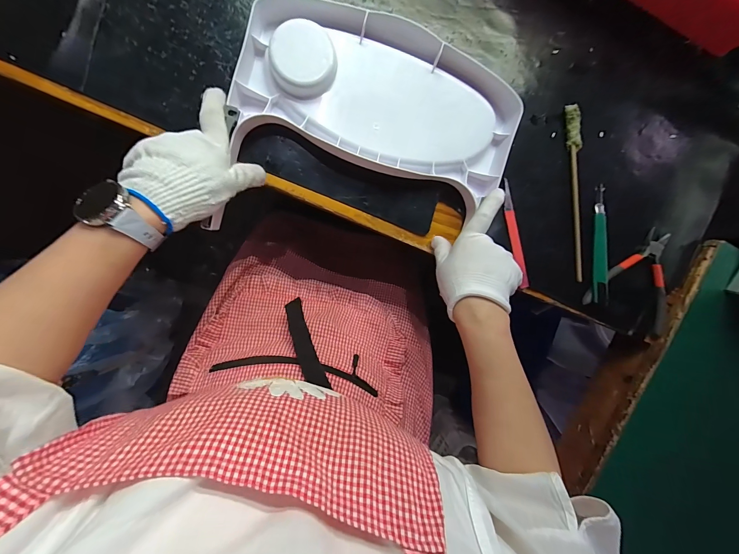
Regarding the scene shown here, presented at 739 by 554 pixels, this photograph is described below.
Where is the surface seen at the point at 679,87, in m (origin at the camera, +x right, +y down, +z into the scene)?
(0.433, -0.266, 0.443)

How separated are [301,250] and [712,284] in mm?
661

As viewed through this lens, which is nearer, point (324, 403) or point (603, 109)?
point (324, 403)

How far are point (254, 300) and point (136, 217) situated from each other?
0.774ft

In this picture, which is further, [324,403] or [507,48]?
[507,48]

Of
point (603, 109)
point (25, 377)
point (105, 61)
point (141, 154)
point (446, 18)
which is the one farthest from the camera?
point (603, 109)

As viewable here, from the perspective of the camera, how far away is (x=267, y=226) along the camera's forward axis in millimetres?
568

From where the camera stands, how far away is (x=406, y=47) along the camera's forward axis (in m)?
0.38

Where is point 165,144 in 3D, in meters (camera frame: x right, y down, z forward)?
(-0.192, -0.125, 0.298)

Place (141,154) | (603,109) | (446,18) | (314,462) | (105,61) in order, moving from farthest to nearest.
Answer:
(603,109), (446,18), (105,61), (141,154), (314,462)

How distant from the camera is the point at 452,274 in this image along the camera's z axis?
14.07 inches

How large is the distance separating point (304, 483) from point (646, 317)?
53.9 cm

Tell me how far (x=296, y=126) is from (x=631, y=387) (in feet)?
1.98

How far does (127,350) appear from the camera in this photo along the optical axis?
71.2cm

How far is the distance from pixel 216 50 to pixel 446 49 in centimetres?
27.0

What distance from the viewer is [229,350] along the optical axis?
0.43 meters

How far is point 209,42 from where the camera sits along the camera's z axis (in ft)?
1.22

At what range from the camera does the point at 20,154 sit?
0.71 metres

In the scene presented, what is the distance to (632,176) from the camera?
1.526ft

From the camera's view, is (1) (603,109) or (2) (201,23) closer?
(2) (201,23)

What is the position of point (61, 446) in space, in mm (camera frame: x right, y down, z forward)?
(-186, 102, 191)

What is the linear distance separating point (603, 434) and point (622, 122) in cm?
46.7

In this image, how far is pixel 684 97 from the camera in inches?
17.61
